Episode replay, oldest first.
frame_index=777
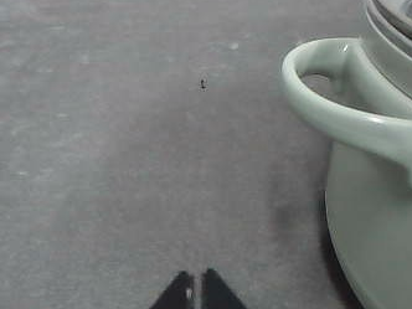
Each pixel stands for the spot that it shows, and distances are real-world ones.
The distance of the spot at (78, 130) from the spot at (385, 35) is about 267mm.
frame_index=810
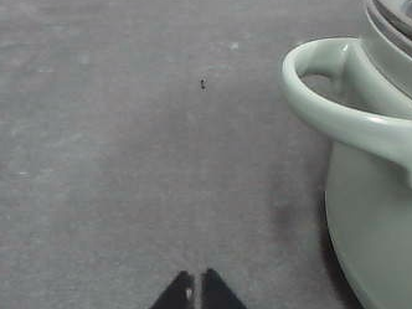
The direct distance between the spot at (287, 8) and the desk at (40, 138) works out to 343mm.
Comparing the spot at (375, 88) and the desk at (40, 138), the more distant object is the desk at (40, 138).
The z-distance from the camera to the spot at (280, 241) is 311mm.
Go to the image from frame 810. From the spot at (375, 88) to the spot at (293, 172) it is 169mm.
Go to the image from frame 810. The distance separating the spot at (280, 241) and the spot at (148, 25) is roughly 351mm.
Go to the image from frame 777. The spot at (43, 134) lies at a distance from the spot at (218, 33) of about 232mm.
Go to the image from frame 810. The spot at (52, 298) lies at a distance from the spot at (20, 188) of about 100mm.
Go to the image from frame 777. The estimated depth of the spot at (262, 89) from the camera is 463mm.
